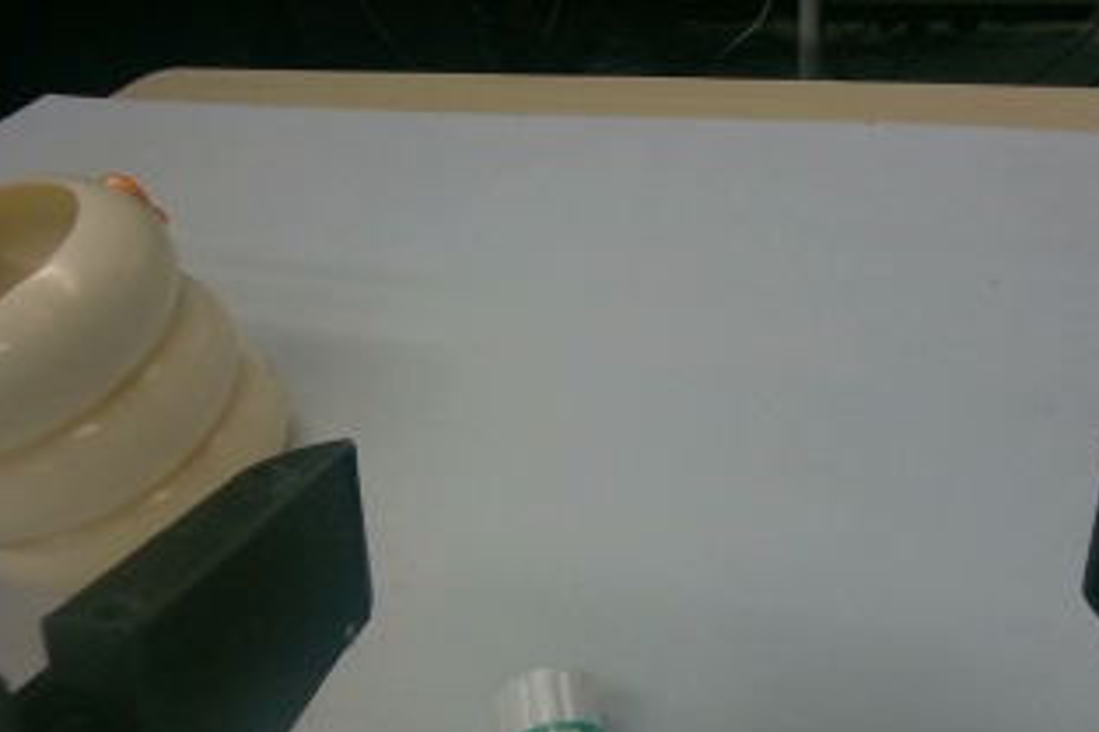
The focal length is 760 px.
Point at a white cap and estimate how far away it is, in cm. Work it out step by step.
Pixel: (547, 695)
Endpoints: (499, 710), (591, 689)
Apparent size = sqrt((591 - 499)**2 + (710 - 689)**2) = 94 px
True size ~ 2.3 cm
Distance = focal length * true size / apparent size = 760 * 2.3 / 94 = 18.6 cm
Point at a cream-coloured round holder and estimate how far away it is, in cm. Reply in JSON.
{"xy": [99, 401], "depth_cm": 20.2}
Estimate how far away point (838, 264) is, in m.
0.313
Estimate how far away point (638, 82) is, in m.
0.505
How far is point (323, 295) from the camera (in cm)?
34.4
